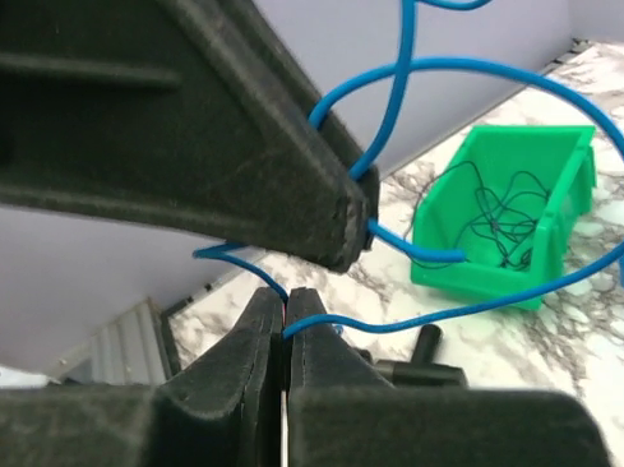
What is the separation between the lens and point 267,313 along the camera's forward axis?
11.7 centimetres

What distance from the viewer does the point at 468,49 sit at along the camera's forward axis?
70.5cm

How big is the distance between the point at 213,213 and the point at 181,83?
21mm

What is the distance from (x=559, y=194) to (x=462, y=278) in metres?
0.106

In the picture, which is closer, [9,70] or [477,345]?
[9,70]

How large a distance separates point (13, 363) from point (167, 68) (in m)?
0.709

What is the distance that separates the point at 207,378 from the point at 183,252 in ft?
2.019

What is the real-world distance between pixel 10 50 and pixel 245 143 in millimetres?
47

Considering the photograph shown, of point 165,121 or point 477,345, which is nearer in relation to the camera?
point 165,121

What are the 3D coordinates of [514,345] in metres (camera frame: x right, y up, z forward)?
(0.170, -0.093, 0.418)

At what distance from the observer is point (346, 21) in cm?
62.1

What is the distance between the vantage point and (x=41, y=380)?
1.212ft

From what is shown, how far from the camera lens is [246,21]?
0.271ft

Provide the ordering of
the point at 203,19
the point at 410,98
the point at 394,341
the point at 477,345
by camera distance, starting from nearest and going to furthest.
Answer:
the point at 203,19
the point at 477,345
the point at 394,341
the point at 410,98

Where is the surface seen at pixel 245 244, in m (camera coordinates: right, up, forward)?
(-0.011, -0.002, 0.080)

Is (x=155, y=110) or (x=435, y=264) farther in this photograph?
(x=435, y=264)

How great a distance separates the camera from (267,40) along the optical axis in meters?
0.083

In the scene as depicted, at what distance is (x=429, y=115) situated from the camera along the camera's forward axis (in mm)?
726

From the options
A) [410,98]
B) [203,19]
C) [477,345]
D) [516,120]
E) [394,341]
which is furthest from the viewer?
[410,98]

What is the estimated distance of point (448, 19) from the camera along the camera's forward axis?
0.674 m

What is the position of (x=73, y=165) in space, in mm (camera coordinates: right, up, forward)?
(-42, 12, 88)

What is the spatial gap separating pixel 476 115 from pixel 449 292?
355mm

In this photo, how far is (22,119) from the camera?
0.288 ft
